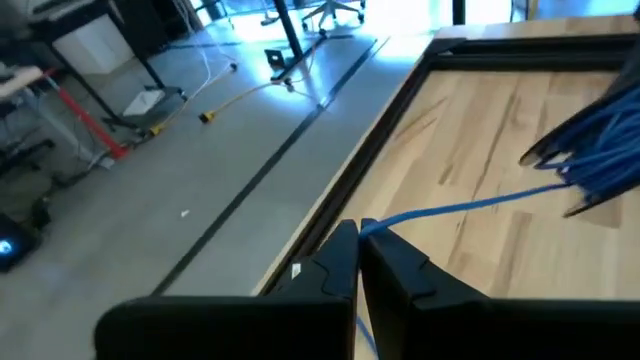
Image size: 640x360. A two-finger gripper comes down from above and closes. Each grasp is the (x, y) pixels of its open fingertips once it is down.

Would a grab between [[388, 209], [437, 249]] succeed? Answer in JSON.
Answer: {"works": false, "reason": "off_balance"}

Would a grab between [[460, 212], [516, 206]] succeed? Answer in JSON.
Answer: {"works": false, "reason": "slips"}

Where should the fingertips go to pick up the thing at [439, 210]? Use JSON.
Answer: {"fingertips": [[470, 199], [497, 220]]}

